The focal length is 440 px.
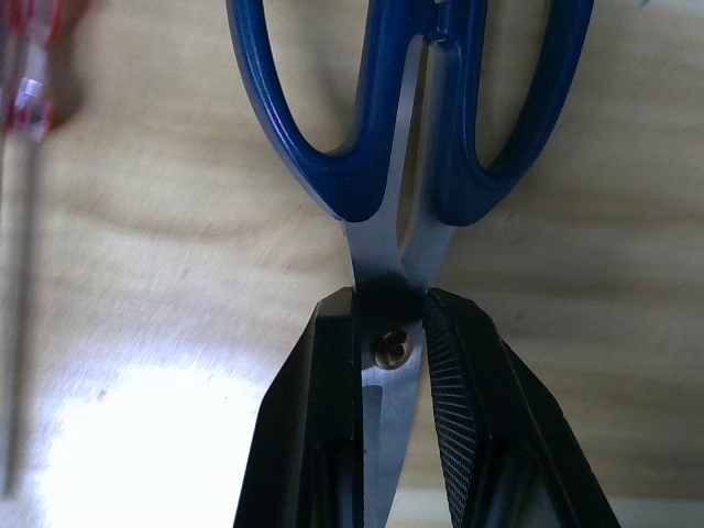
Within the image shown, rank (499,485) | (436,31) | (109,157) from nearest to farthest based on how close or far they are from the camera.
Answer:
(499,485), (436,31), (109,157)

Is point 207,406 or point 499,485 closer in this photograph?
point 499,485

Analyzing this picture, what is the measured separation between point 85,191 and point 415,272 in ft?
0.272

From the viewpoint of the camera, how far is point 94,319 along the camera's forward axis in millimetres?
110

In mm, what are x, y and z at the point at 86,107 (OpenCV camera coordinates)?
(-64, -38, 104)

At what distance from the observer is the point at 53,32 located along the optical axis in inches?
3.89

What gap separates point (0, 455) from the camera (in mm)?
112

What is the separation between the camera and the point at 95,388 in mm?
112

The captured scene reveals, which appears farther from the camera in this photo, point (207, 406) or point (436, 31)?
point (207, 406)

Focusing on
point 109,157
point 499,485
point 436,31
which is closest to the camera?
point 499,485

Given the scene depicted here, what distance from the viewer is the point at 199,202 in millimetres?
108

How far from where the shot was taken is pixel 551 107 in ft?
0.310

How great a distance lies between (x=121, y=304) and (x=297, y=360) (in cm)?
6.2

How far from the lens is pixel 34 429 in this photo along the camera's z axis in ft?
0.368

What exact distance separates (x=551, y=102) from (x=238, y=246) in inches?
3.16

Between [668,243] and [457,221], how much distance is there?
0.228 feet

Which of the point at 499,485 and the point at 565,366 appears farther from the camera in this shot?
the point at 565,366

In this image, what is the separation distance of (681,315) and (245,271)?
12.1 centimetres

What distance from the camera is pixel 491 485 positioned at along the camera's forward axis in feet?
0.205

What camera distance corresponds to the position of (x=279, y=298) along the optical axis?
0.365 ft

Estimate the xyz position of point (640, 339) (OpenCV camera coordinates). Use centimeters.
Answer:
(8.1, 2.1, 12.1)

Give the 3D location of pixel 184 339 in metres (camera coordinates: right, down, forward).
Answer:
(-0.044, 0.019, 0.112)

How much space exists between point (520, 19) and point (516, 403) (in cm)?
8.7
